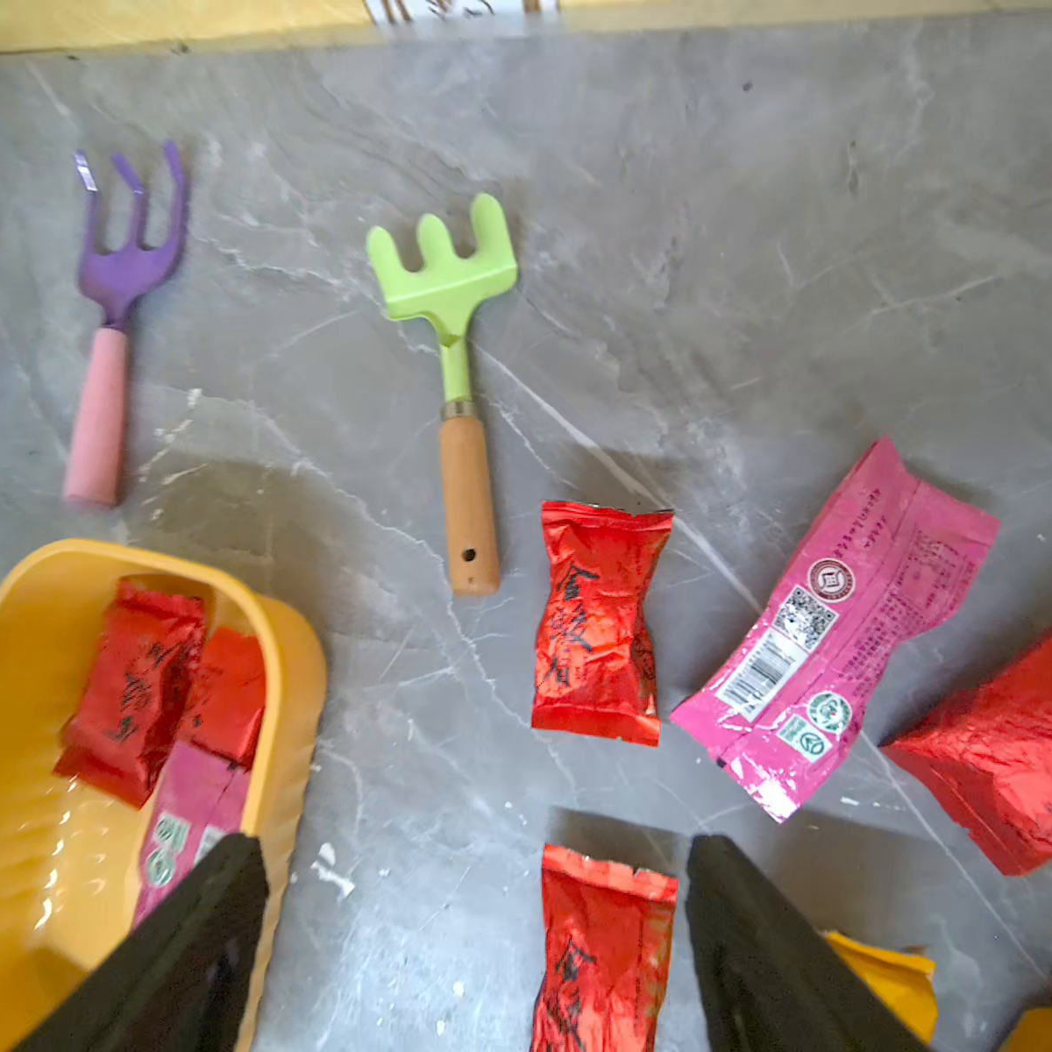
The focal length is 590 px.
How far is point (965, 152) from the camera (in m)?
0.268
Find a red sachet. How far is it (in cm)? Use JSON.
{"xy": [595, 659], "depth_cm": 23.8}
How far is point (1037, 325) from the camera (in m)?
0.249
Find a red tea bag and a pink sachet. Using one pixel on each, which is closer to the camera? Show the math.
Red tea bag: at (116, 735), depth ≈ 28.9 cm
Pink sachet: at (876, 582), depth ≈ 21.4 cm
Compare the depths: 21.4 < 28.9
Closer to the camera: pink sachet
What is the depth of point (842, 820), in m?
0.238
